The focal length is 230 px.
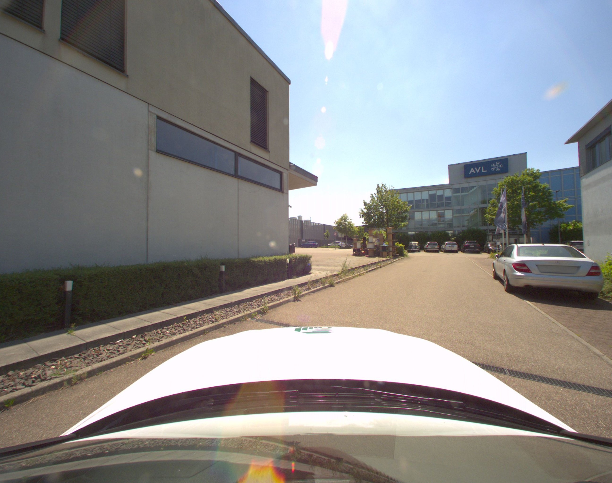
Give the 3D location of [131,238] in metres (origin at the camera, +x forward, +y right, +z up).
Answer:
(5.40, -4.22, 0.05)

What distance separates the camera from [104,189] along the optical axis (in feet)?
16.3

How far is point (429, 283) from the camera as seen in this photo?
8470 mm

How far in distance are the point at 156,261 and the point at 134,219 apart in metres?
1.13

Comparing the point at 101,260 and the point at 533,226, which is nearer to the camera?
the point at 101,260

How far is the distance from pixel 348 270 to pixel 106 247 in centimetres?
897

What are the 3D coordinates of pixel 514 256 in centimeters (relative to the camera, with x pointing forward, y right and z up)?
(659, 588, -46)

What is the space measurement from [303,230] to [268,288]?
236 feet

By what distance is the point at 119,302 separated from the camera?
4.22m

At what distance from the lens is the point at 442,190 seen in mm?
39981

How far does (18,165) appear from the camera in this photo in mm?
3986

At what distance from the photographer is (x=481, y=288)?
727 cm

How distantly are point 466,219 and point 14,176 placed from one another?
159ft

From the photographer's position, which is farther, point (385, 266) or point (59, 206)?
point (385, 266)

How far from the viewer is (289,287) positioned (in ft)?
22.8

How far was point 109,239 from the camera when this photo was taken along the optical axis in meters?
5.07

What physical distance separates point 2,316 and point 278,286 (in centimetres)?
501

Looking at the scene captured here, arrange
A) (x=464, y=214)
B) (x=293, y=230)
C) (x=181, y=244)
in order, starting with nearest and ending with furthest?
1. (x=181, y=244)
2. (x=464, y=214)
3. (x=293, y=230)

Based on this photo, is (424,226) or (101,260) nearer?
(101,260)

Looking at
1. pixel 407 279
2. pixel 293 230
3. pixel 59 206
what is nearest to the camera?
pixel 59 206

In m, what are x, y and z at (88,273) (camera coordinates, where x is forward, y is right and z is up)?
(4.00, -3.87, -0.57)

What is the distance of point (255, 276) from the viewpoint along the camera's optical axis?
713 centimetres

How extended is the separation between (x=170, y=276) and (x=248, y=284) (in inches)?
103
